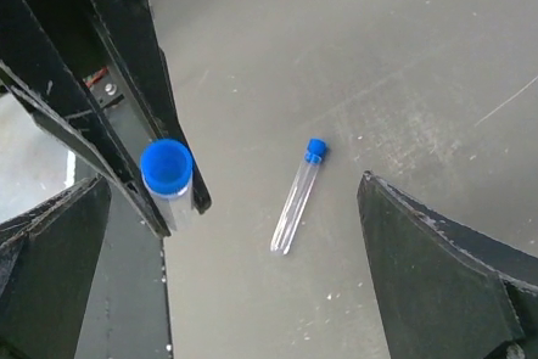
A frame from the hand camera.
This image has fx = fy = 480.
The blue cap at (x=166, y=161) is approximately 0.5 inches in width.
